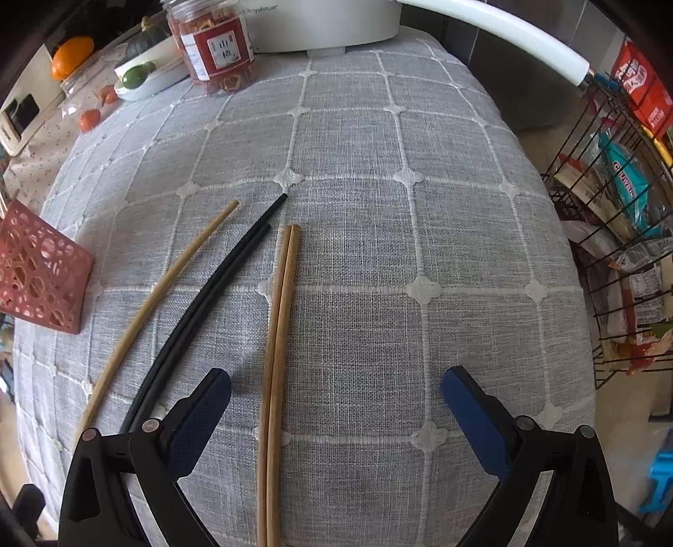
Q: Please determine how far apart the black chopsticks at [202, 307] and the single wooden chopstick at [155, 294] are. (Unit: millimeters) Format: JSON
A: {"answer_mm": 36}
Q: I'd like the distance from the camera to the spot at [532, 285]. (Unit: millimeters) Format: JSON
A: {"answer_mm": 116}
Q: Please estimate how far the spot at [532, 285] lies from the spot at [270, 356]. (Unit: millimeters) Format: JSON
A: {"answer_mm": 143}
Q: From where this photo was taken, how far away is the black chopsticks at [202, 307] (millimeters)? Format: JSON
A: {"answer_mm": 117}
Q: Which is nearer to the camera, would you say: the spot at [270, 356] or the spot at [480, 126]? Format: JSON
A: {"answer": "spot at [270, 356]"}
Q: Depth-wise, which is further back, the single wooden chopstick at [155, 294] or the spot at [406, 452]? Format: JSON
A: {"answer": "single wooden chopstick at [155, 294]"}
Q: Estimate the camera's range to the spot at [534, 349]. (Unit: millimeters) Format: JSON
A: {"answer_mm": 106}
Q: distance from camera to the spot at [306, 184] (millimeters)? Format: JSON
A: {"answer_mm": 139}
